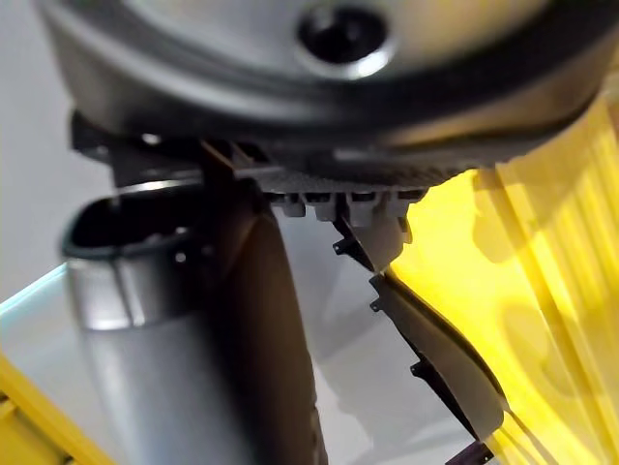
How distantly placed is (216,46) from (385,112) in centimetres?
3.0

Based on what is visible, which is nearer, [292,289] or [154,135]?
[154,135]

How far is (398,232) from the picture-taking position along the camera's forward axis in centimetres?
24.9

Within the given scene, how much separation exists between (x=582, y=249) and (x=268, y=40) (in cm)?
12.8

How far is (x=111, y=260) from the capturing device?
4.8 cm

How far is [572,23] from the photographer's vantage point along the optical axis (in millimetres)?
47

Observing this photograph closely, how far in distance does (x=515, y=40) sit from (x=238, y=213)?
5.8 cm

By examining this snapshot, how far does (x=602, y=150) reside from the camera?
0.093 metres

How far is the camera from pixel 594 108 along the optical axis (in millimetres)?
88

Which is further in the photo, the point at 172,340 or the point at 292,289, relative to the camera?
the point at 292,289

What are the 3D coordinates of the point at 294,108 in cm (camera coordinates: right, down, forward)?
(-0.4, -2.2, 5.0)

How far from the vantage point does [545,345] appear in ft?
0.502

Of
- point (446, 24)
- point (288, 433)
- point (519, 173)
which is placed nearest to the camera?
point (446, 24)

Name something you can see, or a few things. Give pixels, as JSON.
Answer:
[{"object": "housing", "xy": [435, 357]}]

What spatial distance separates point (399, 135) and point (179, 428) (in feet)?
0.228

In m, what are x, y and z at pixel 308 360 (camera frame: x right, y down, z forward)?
(-0.002, 0.036, 0.085)

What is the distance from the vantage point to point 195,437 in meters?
0.057

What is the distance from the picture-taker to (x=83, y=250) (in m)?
0.050
